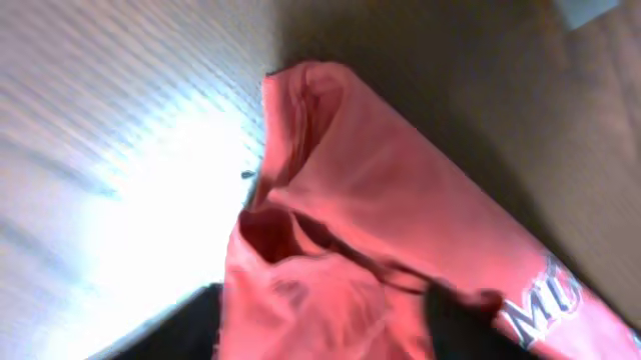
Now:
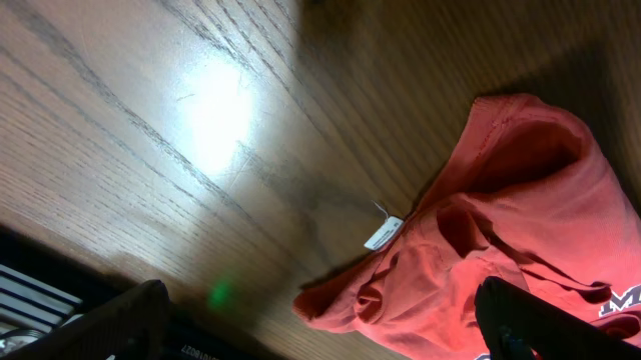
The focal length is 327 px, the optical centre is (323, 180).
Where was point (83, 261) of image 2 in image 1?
out of view
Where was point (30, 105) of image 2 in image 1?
out of view
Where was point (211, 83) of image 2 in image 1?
[164, 252]
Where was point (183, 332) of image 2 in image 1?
out of view
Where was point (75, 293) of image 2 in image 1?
out of view
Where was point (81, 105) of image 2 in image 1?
[41, 289]
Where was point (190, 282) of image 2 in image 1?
out of view
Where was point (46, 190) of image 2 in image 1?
out of view
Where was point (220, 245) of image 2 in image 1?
out of view
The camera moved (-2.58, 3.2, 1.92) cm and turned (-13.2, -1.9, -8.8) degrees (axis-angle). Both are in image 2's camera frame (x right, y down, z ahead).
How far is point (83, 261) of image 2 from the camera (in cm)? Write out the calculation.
Match in image 1: out of view, so can't triangulate
Depth ~ 23.2 cm
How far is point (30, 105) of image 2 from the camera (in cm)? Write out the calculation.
Match in image 1: out of view, so can't triangulate
Depth ~ 16.3 cm
